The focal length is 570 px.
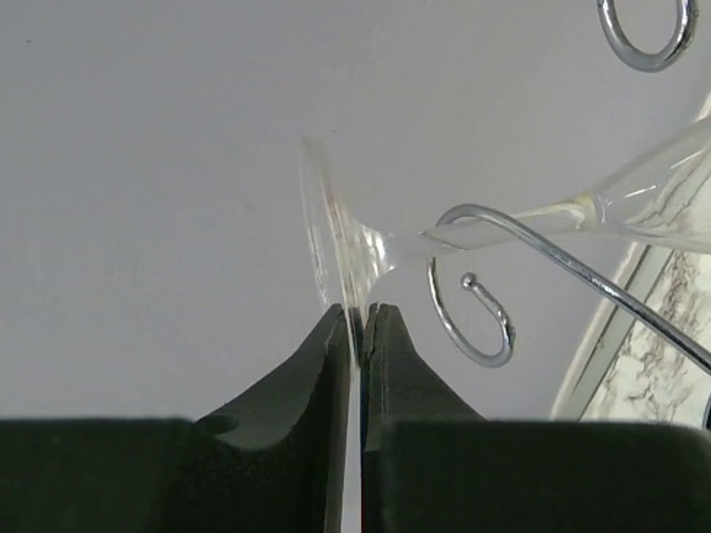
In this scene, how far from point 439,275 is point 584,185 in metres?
0.143

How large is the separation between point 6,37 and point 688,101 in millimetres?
470

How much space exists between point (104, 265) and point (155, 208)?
0.163 feet

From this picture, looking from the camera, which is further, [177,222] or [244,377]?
[244,377]

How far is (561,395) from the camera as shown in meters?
0.611

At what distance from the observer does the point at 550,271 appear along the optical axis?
505 millimetres

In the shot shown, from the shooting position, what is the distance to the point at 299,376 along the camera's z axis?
9.7cm

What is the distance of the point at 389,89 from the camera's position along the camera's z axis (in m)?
0.361

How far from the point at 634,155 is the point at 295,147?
28.8 centimetres

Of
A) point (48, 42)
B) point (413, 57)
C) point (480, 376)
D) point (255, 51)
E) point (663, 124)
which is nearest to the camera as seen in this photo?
point (48, 42)

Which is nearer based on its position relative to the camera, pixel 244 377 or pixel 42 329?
pixel 42 329

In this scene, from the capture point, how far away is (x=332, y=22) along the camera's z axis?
327 mm

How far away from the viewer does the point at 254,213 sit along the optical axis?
38.0 centimetres

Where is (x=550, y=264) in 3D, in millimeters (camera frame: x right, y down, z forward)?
(174, -2, 500)

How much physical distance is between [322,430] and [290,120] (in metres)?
0.301

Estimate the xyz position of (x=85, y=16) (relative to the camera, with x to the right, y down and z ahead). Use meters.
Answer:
(-0.135, -0.125, 0.288)

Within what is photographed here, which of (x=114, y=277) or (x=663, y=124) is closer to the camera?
(x=114, y=277)

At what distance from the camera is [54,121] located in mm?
311

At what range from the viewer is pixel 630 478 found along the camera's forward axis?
3.1 cm

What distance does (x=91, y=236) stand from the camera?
0.352 m

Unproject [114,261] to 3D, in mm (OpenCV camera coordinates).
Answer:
(-150, -3, 365)

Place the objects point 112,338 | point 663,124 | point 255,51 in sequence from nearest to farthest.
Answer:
point 255,51 < point 112,338 < point 663,124

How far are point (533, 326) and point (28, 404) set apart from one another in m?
0.419
